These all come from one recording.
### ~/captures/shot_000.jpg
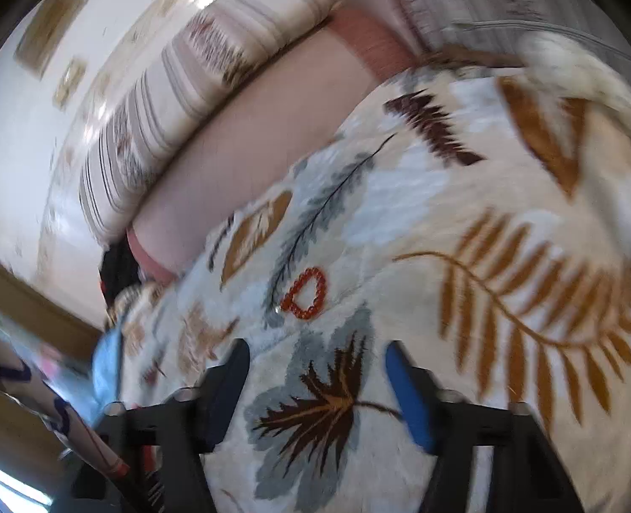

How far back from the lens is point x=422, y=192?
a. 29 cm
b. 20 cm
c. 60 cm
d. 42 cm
b
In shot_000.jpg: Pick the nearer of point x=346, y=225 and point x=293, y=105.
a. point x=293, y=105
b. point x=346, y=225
b
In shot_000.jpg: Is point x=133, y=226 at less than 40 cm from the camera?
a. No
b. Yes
a
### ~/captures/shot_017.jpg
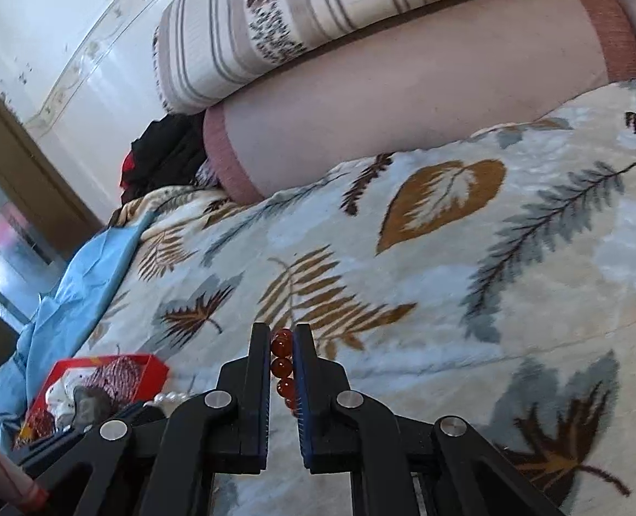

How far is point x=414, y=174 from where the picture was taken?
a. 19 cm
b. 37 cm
b
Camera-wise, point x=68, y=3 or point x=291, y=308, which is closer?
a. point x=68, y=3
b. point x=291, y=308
b
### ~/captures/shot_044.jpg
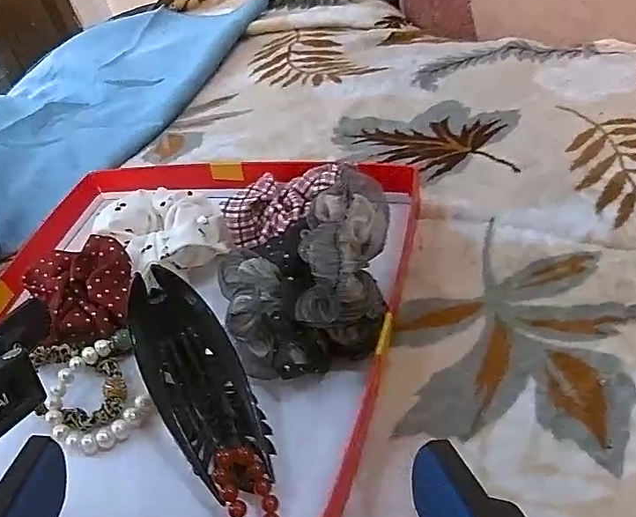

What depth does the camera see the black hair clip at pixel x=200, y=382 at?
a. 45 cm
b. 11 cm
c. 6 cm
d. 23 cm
d
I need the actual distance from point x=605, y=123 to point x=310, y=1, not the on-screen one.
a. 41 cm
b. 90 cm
a
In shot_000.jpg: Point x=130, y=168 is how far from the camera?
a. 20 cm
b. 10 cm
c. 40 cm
c
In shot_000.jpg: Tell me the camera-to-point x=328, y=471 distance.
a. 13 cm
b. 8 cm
a
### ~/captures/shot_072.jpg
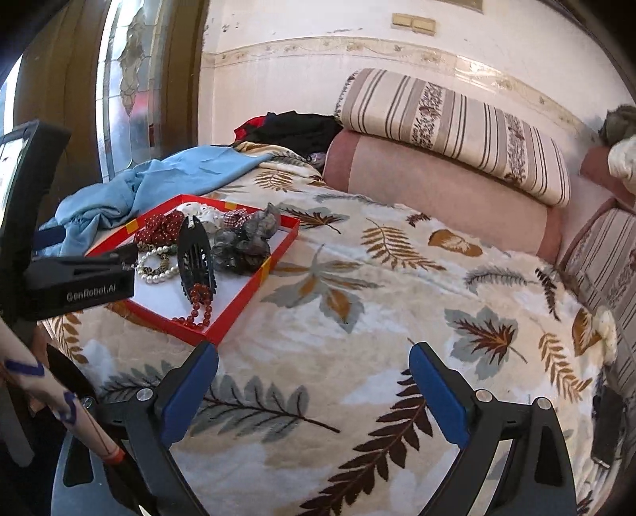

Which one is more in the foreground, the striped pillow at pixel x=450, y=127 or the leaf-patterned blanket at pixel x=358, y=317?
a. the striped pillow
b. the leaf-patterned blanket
b
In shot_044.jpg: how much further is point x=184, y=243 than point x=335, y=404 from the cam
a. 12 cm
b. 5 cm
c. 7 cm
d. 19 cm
b
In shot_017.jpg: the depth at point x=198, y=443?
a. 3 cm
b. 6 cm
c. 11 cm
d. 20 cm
b
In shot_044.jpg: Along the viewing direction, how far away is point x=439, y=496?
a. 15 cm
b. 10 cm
b
